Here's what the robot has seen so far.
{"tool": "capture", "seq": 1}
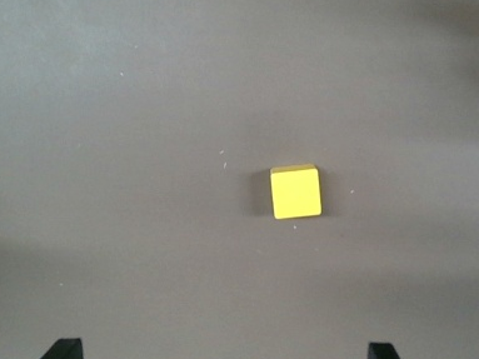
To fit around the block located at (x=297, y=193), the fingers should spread 5 cm.
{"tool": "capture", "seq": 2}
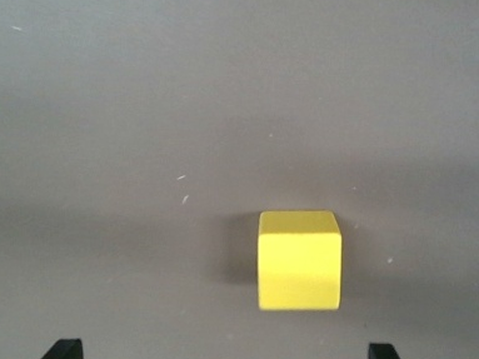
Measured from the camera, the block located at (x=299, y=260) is 29 cm away.
